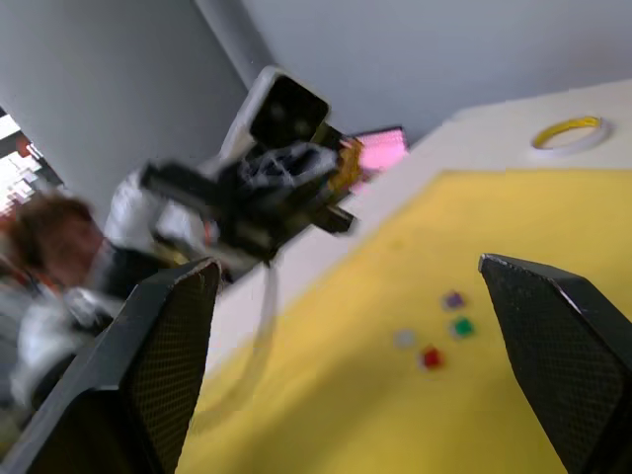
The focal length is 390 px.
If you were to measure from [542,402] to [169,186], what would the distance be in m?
0.161

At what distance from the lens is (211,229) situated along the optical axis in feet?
0.646

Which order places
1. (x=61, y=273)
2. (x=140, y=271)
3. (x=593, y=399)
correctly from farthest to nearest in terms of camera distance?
(x=61, y=273), (x=140, y=271), (x=593, y=399)

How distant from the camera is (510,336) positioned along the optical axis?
91mm

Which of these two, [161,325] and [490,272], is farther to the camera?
[490,272]

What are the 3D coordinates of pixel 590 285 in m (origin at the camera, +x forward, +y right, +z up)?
(0.073, 0.052, -0.010)

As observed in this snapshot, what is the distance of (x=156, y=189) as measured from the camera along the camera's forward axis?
0.177 metres

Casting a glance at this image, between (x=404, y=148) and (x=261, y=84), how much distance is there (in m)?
0.964

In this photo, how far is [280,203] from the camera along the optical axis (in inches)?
6.86

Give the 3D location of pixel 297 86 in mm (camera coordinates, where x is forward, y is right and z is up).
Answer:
(219, -11, 83)

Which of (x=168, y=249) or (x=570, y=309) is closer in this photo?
(x=570, y=309)

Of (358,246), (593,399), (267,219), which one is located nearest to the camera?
(593,399)

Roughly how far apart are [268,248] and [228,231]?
0.074 feet

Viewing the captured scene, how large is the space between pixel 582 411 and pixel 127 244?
0.947 feet

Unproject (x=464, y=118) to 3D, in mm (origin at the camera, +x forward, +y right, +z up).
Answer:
(779, 299, 232)

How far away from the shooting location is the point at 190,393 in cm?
7.9

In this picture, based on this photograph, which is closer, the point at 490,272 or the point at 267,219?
the point at 490,272

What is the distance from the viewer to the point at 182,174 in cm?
18.2

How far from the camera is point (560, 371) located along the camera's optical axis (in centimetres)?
7.1

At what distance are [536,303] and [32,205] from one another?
1.014 m

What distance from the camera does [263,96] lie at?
0.215 metres

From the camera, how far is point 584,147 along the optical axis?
0.464 m

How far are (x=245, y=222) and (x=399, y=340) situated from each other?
199 mm
